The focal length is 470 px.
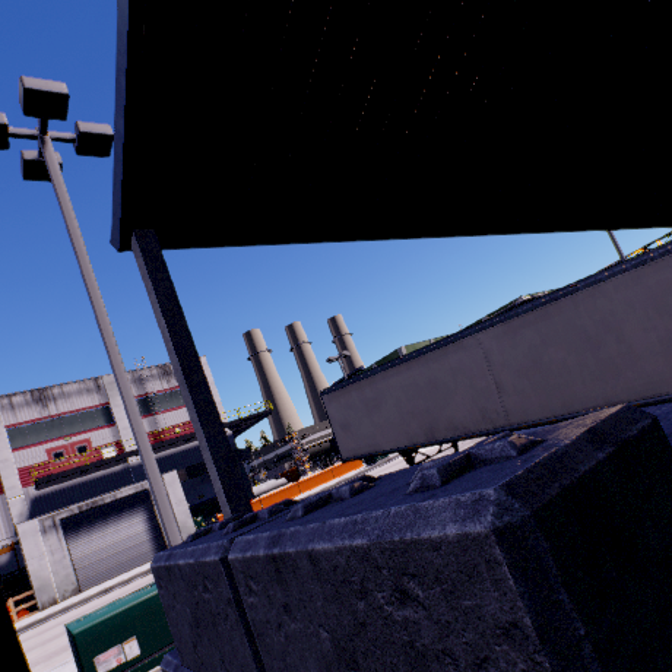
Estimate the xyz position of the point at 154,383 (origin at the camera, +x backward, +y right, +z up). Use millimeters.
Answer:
(-41384, -15787, -4339)

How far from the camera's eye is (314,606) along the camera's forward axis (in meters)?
1.81

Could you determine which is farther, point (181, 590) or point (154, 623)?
point (154, 623)

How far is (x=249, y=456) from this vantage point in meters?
42.5

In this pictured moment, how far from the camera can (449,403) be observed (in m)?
12.9

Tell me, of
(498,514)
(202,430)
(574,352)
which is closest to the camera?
(498,514)

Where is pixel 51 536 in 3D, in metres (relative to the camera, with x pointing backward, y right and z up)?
(-26.72, -16.22, -11.62)

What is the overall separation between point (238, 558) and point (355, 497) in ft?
2.41

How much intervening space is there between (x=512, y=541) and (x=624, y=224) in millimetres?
17407

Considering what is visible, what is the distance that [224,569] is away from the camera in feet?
8.43

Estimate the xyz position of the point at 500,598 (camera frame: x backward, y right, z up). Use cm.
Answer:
(-107, 40, -64)

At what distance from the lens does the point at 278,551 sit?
1982 millimetres

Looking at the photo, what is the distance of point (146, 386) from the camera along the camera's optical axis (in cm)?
4095

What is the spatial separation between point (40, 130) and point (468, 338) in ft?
33.6

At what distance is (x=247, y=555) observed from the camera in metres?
2.26

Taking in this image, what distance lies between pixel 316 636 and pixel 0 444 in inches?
1589

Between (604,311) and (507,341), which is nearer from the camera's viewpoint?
(604,311)

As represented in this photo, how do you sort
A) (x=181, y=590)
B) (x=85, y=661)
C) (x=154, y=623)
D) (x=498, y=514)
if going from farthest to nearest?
(x=154, y=623) > (x=85, y=661) > (x=181, y=590) > (x=498, y=514)

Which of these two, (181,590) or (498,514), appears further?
(181,590)

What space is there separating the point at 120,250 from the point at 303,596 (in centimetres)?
534

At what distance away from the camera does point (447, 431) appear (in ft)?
42.9

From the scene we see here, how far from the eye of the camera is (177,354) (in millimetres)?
5503

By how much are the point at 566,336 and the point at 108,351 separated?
30.2 feet
